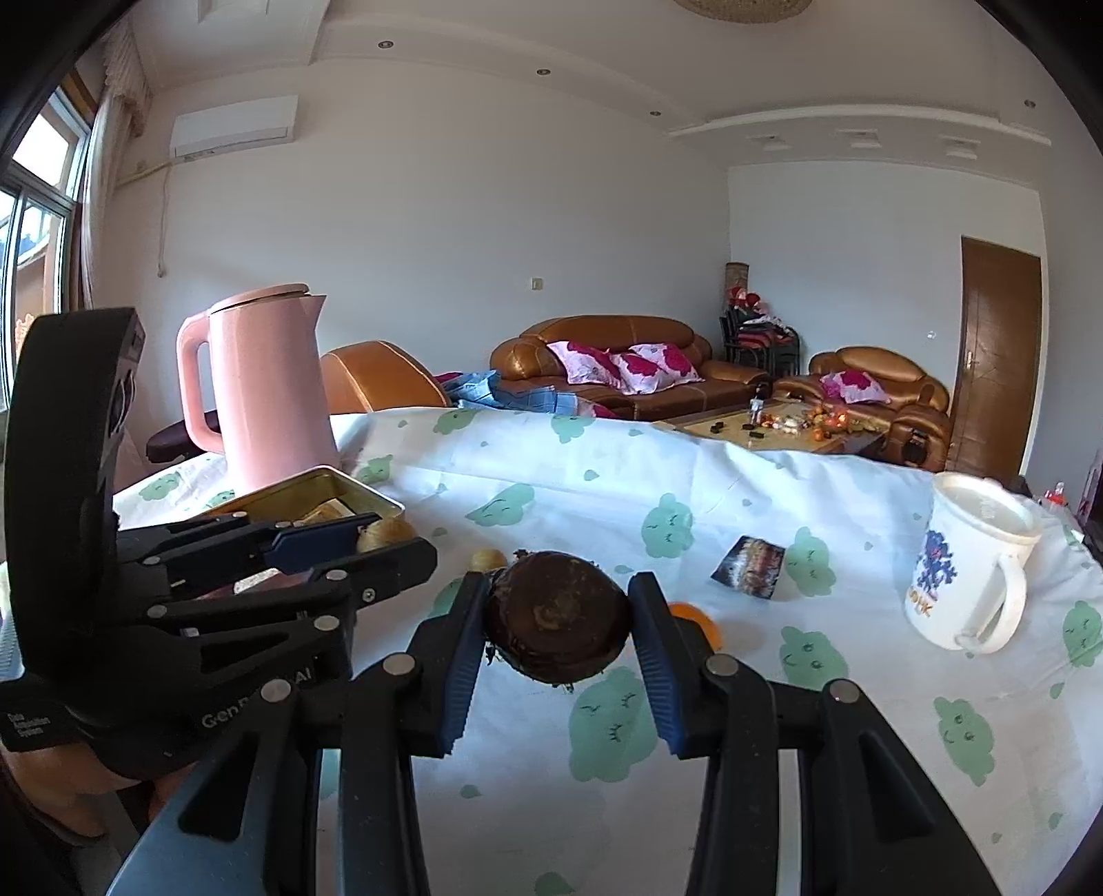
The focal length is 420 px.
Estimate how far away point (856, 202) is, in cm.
261.9
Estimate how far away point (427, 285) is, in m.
2.382
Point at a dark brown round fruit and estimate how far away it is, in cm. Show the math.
Pixel: (557, 624)
Edge pixels: (490, 596), (625, 643)
Apparent size = √((625 − 490)² + (643 − 596)²) = 143 px
True size ≈ 3.7 cm
Depth = focal length × true size ÷ apparent size = 420 × 3.7 ÷ 143 = 10.9 cm
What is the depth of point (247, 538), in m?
0.134
